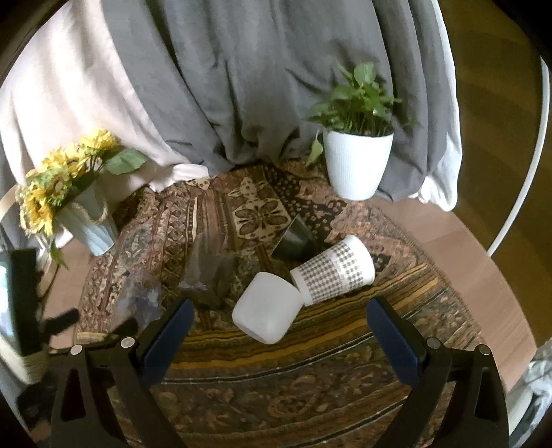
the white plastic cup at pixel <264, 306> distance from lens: 21.6 centimetres
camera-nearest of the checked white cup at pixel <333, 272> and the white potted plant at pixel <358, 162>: The checked white cup
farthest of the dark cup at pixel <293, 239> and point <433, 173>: Point <433, 173>
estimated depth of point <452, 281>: 25.8 centimetres
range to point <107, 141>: 30.5 centimetres
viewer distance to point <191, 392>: 19.2 centimetres
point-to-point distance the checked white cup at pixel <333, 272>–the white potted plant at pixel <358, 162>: 21.9 centimetres
